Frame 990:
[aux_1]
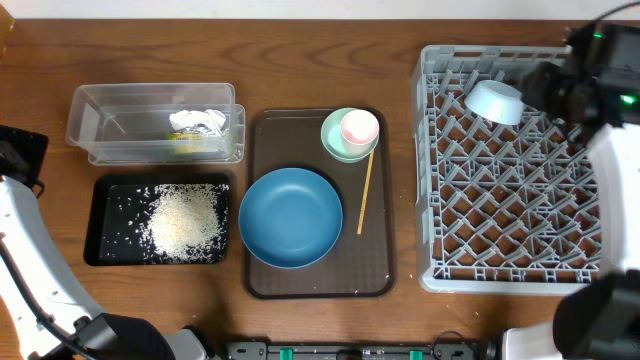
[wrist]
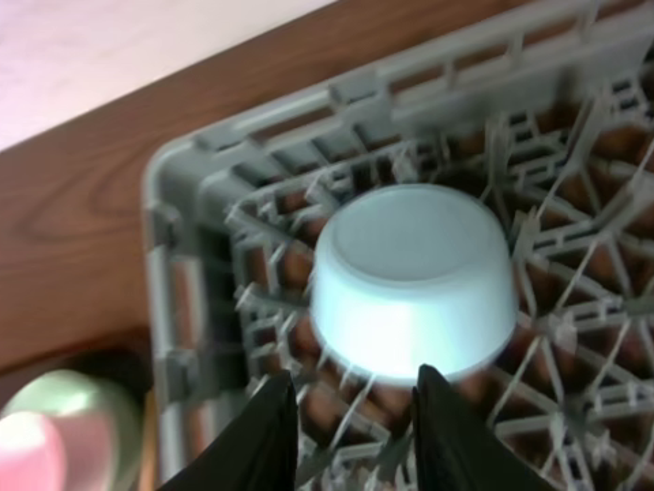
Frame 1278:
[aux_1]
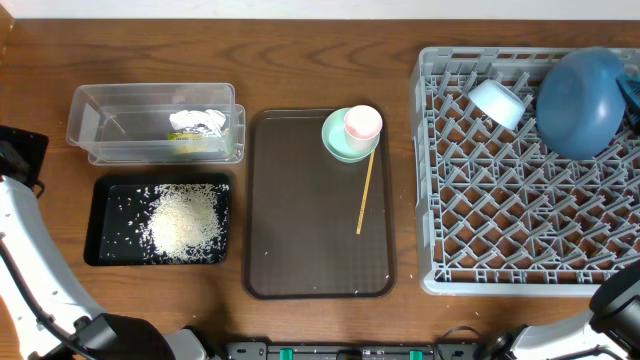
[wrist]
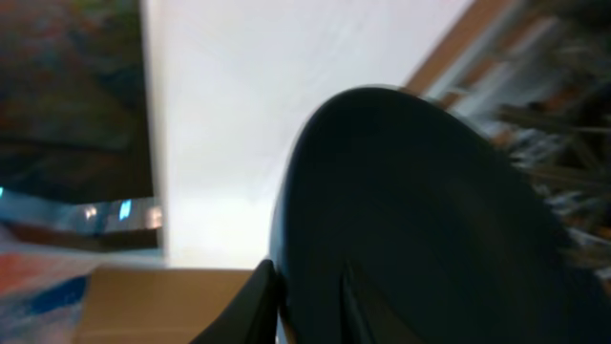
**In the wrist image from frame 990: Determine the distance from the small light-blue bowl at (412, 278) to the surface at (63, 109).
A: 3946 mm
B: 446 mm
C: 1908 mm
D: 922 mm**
B: 446 mm

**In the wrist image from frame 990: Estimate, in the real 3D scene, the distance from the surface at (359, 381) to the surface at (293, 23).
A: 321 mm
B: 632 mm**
A: 321 mm

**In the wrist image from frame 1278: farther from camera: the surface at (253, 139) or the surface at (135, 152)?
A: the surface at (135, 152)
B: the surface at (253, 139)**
A: the surface at (135, 152)

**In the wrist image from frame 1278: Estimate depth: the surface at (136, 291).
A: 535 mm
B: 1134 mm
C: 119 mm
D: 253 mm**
B: 1134 mm

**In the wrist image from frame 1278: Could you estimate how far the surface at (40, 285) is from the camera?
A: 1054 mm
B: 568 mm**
A: 1054 mm

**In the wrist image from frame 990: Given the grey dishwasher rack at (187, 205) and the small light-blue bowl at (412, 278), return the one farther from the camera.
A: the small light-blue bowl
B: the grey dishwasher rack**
B: the grey dishwasher rack

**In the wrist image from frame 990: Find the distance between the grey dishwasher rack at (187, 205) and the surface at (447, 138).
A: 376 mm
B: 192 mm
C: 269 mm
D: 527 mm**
B: 192 mm

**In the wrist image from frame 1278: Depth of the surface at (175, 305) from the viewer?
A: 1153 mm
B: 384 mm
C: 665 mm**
A: 1153 mm

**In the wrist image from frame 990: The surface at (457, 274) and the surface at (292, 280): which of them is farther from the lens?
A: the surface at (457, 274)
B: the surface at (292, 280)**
B: the surface at (292, 280)

